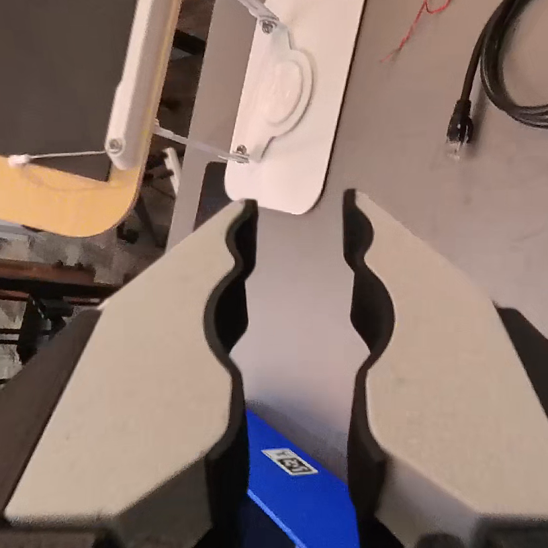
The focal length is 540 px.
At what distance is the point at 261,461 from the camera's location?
41.8cm

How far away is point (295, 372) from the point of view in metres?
0.490

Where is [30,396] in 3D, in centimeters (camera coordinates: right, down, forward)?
(-3.4, 1.7, 8.0)

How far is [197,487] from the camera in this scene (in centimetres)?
7.0

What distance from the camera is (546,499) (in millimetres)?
63

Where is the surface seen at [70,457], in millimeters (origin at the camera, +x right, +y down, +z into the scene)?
(-26, 23, 71)

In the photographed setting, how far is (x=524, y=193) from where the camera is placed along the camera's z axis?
0.330 metres

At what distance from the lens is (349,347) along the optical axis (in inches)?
17.25

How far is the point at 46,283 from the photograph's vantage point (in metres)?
2.002

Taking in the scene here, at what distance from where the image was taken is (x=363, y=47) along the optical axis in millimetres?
460

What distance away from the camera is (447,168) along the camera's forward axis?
1.238ft

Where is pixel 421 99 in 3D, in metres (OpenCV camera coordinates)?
(0.114, -0.134, 0.403)
